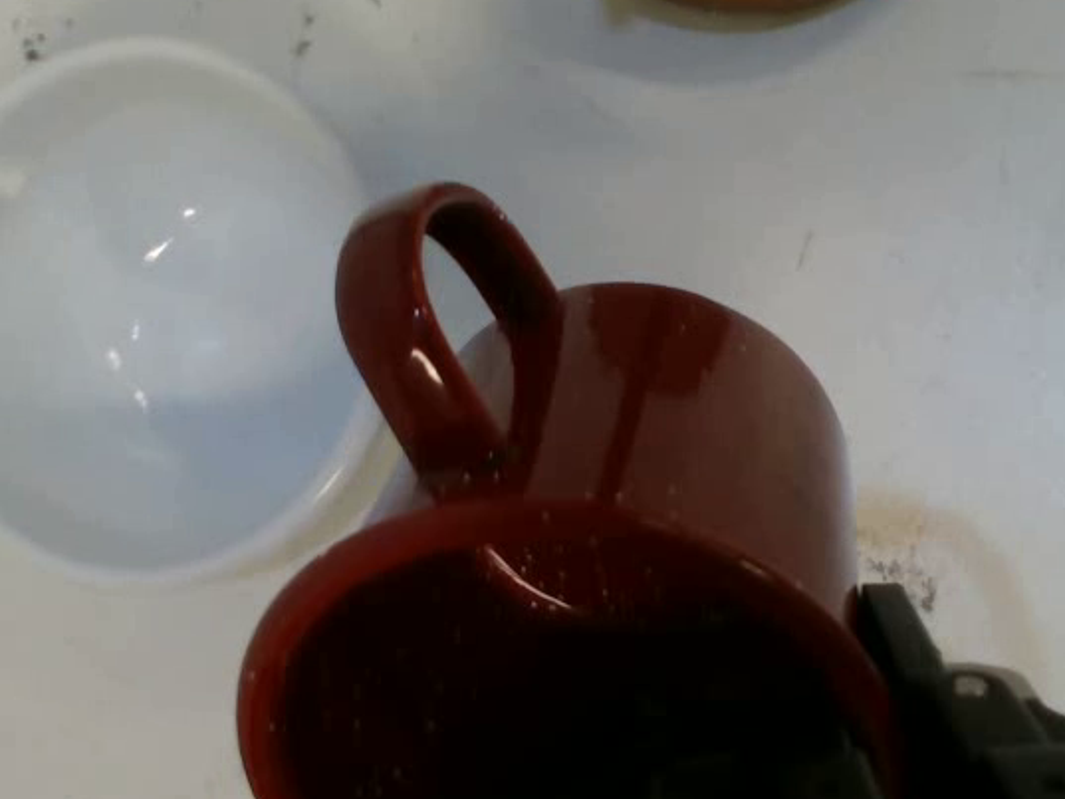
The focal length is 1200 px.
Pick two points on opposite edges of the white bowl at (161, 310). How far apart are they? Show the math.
Real size ≈ 14.2 cm
Edges: (189, 46), (189, 571)
Size in pixels = 571 - 46 = 525 px
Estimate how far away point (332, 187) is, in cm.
33.9
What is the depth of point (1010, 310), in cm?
35.2
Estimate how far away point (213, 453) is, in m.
0.391
